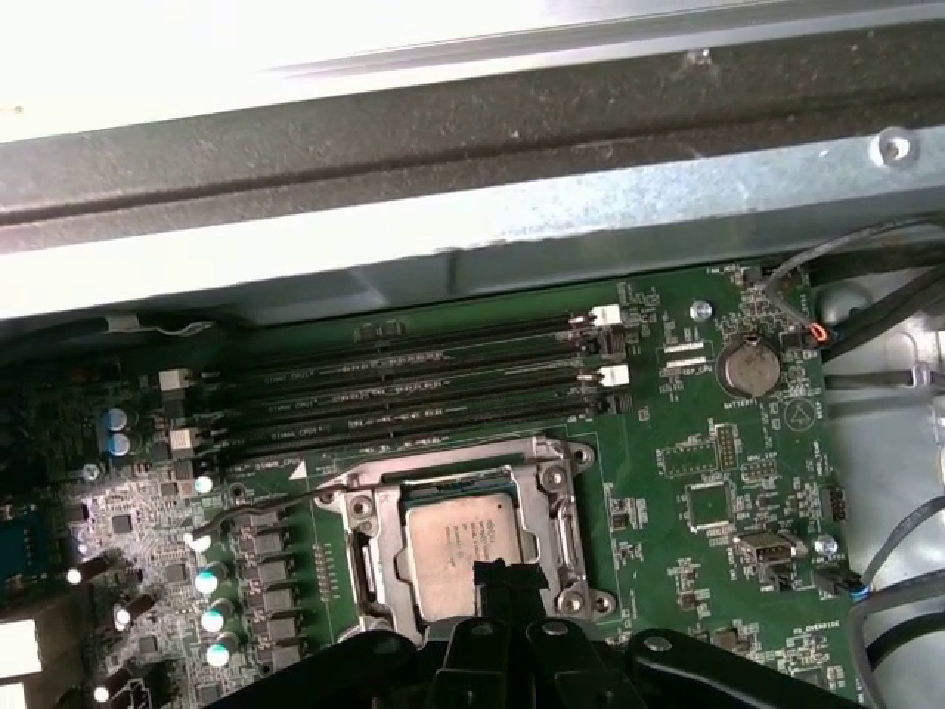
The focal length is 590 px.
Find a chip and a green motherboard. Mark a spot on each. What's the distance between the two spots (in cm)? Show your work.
Chip: pixel (123, 525), depth ≈ 20.9 cm
Green motherboard: pixel (657, 398), depth ≈ 21.6 cm
Gap in the image plane ≈ 20.0 cm
Depth gap = 21.6 - 20.9 = 0.7 cm
Total distance = √(gap in the image plane² + depth gap²) = √(20.0² + 0.7²) = 20.0 cm
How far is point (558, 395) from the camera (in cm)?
21.2
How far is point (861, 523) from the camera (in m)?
0.233
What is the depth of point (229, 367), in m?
0.211
